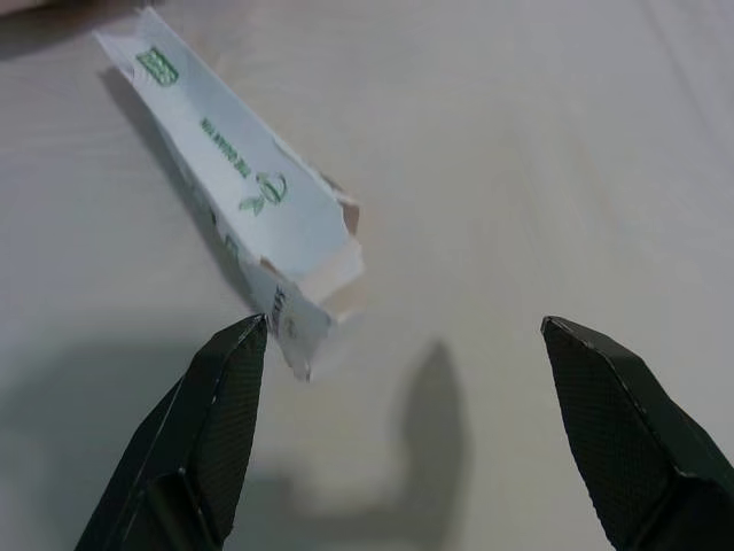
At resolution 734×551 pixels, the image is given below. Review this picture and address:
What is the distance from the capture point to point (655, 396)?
7.5cm

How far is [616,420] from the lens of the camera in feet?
0.253

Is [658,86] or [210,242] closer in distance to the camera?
[210,242]

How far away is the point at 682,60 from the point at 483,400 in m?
0.290

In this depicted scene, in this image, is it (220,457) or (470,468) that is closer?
(220,457)

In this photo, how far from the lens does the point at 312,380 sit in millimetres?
147

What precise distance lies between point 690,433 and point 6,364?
0.170 meters

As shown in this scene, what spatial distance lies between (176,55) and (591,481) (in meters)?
0.195

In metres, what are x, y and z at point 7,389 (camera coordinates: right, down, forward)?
(-0.105, 0.034, 0.134)

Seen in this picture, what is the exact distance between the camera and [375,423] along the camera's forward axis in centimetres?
14.3

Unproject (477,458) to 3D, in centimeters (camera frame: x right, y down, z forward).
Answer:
(3.4, 5.7, 14.2)

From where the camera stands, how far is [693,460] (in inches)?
2.53

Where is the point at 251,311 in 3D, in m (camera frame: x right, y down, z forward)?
(-0.039, 0.013, 0.156)

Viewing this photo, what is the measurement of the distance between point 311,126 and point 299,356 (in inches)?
4.13

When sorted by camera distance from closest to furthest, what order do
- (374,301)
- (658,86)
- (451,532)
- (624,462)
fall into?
1. (624,462)
2. (451,532)
3. (374,301)
4. (658,86)

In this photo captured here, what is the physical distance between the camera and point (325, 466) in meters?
0.135

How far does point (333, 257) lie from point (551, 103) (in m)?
0.170

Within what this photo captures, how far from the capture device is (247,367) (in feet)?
0.311

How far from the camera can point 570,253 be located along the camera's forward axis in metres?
0.191

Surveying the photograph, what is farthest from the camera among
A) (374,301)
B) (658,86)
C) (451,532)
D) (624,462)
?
(658,86)

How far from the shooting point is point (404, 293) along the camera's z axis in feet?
0.545

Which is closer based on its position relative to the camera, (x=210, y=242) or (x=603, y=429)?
(x=603, y=429)

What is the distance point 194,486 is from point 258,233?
8.5 cm
